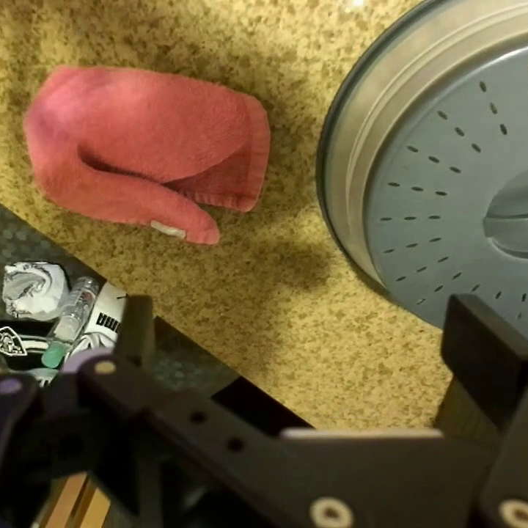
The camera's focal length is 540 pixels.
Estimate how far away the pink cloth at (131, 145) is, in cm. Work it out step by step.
True span ≈ 17.9 cm
Endpoints: (24, 119), (263, 177)
Span in the image = √((263 - 24)² + (177 - 119)²) = 246 px
Distance = focal length × true span / span in the image = 540 × 17.9 / 246 = 39.3 cm
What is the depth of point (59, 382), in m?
0.12
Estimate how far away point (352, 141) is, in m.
0.37
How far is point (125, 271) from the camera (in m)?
0.50
